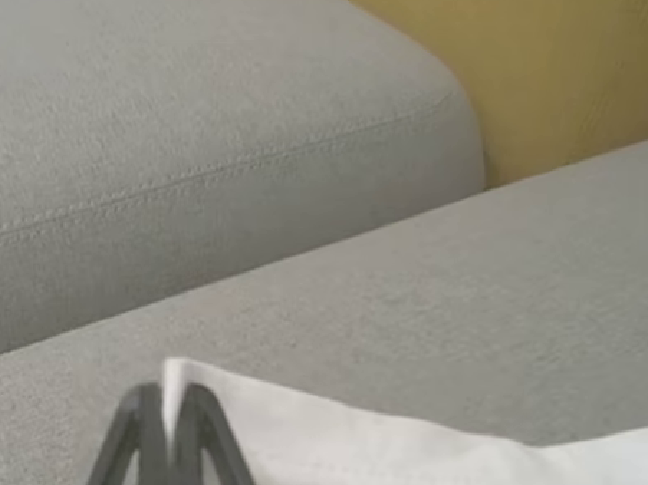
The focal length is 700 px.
Checking: how far is the surface at (326, 162) from my camera right now? Report lengths in centimetres. Roughly 47.4 centimeters.
Checking: how far is the surface at (426, 254) from my camera right now? Report lengths in centimetres. Roughly 33.0 centimeters.
Checking: how far is the surface at (35, 228) from my camera right now? Report lengths in centimetres. Roughly 36.9 centimeters.
Checking: how far is the surface at (418, 83) from my camera right now? Report lengths in centimetres. Roughly 54.0 centimeters.
Checking: how far is the surface at (184, 29) from my camera right now? Report lengths in centimetres. Roughly 51.0 centimeters.
